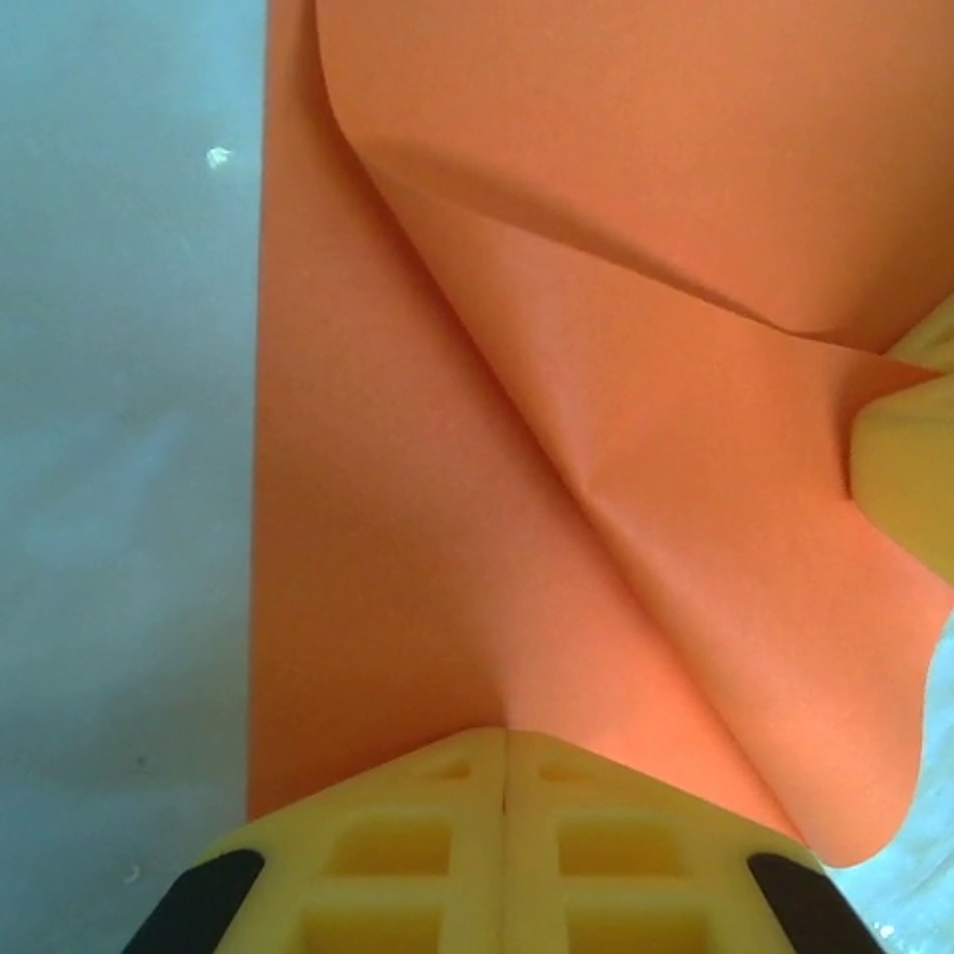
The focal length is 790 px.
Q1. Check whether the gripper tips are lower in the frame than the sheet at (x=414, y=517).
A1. yes

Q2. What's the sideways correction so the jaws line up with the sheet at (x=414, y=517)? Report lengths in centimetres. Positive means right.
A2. -0.9

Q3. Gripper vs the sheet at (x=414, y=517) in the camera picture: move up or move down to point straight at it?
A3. up

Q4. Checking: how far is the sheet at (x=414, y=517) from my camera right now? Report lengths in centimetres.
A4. 7.7

